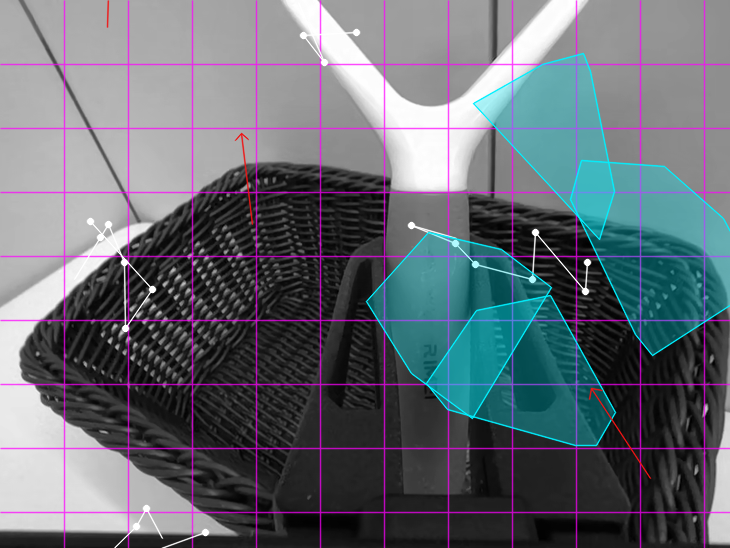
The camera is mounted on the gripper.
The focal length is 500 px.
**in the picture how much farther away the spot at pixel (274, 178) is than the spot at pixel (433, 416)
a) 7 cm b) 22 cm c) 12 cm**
b) 22 cm

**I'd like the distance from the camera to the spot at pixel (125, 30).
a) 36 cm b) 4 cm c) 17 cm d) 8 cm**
a) 36 cm

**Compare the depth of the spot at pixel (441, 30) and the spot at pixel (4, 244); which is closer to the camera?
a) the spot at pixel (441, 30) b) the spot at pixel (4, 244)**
a) the spot at pixel (441, 30)

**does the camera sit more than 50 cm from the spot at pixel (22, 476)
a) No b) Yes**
a) No

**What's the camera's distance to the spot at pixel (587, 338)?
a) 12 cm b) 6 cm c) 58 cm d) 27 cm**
d) 27 cm

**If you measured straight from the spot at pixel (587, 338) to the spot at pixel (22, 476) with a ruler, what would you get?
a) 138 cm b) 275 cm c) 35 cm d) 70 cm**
c) 35 cm

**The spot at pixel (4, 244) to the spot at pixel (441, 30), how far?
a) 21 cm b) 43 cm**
b) 43 cm

